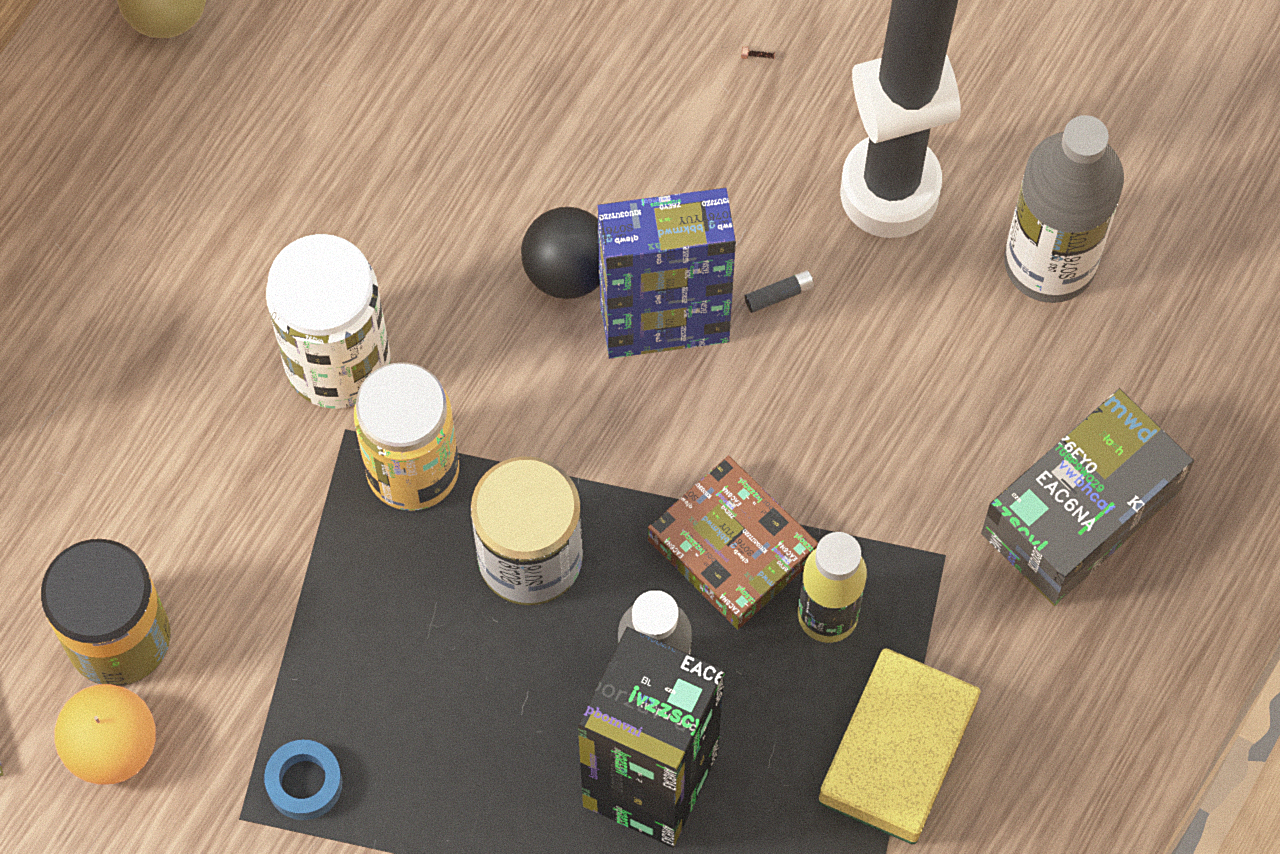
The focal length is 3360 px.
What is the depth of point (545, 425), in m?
2.42
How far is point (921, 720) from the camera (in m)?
2.30
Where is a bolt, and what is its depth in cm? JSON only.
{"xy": [756, 53], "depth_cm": 251.6}
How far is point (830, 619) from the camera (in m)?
2.31
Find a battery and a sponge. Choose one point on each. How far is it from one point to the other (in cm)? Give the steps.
Battery: at (779, 291), depth: about 244.0 cm
Sponge: at (899, 746), depth: about 229.7 cm
Offset across the image: about 32.6 cm
Depth offset = 244.0 - 229.7 = 14.3 cm
Total distance = sqrt(offset across the image^2 + depth offset^2) = sqrt(32.6^2 + 14.3^2) = 35.6 cm
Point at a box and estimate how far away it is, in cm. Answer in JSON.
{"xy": [650, 736], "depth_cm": 212.0}
